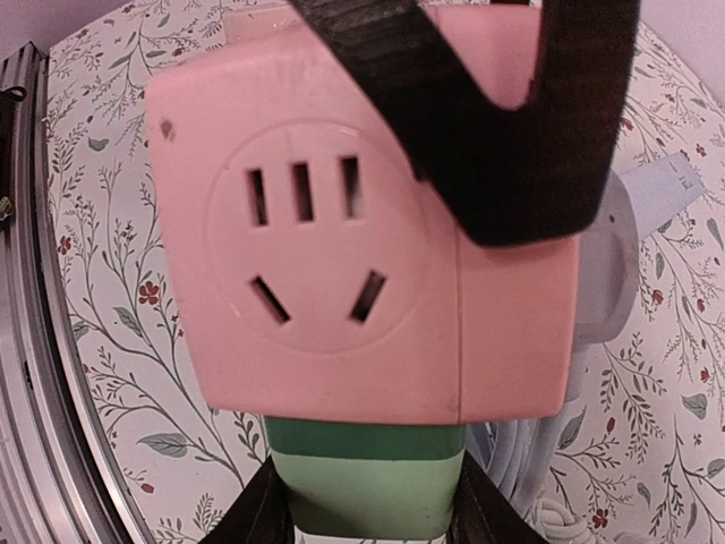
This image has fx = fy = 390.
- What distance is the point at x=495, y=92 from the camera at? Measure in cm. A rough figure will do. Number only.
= 4
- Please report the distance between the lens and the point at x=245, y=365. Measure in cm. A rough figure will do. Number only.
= 6
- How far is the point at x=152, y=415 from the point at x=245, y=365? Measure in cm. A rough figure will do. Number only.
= 19
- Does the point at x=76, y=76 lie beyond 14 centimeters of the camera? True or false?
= True.
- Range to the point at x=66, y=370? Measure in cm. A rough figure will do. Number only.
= 20
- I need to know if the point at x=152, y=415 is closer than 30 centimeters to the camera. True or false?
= True.
